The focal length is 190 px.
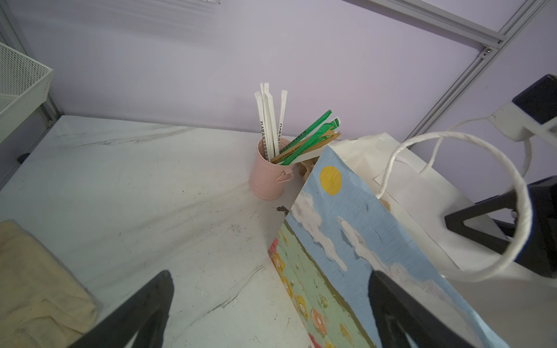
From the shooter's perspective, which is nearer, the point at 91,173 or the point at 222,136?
the point at 91,173

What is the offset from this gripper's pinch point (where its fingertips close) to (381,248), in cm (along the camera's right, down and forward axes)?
(9.9, 1.5, 8.4)

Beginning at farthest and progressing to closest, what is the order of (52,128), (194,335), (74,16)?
(52,128)
(74,16)
(194,335)

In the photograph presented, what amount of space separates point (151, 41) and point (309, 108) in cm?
44.7

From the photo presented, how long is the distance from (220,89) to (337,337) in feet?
1.834

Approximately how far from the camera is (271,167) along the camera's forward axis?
40.1 cm

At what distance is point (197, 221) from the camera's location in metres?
0.401

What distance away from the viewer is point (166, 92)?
20.67 inches

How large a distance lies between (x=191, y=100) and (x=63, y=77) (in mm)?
280

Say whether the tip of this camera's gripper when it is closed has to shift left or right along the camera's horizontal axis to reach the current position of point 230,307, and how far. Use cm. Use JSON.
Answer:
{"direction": "left", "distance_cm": 7.0}

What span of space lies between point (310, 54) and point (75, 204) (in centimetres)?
60.2

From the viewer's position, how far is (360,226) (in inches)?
7.61

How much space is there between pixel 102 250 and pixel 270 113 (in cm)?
37.5

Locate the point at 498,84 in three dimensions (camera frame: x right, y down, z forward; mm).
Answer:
(679, -244, 589)

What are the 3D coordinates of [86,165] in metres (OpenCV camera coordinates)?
(-0.399, -0.013, 0.417)

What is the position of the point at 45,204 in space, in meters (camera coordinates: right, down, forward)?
(-0.409, 0.055, 0.350)

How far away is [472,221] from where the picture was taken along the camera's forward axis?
0.744 feet

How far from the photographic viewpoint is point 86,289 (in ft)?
0.958

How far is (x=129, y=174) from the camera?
16.90 inches

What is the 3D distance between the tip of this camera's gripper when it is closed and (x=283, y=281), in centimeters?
30.2

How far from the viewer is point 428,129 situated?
2.532ft

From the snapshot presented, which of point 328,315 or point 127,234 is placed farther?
point 127,234

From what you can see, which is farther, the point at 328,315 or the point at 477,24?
the point at 477,24

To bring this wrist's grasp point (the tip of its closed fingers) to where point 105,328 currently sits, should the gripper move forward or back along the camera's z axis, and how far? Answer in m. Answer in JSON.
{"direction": "back", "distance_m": 0.032}

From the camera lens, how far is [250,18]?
0.443 meters

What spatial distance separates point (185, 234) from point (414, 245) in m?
0.364

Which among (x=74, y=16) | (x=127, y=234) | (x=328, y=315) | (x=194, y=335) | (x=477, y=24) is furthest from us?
(x=477, y=24)
